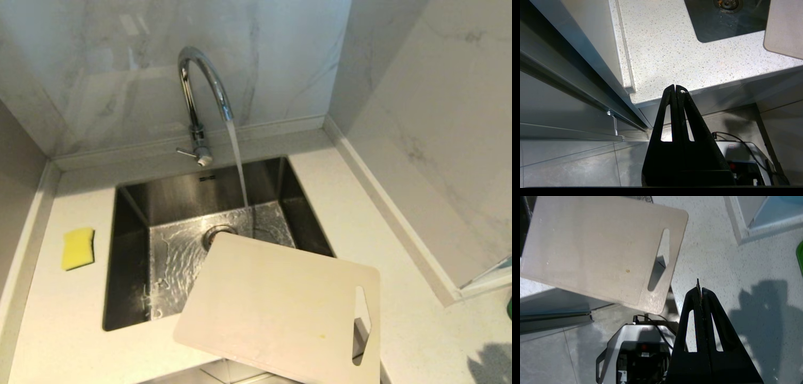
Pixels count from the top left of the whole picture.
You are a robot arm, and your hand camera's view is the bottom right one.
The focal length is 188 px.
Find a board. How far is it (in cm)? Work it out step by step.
Pixel: (598, 250)
Opposite edges: (529, 225), (675, 264)
Apparent size = √((675 − 529)² + (264 − 225)²) = 151 px
Physical size ≈ 37.7 cm
Depth = focal length × physical size ÷ apparent size = 188 × 37.7 ÷ 151 = 46.9 cm
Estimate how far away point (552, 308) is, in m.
0.841
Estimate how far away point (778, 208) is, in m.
0.327
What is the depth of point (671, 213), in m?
0.436
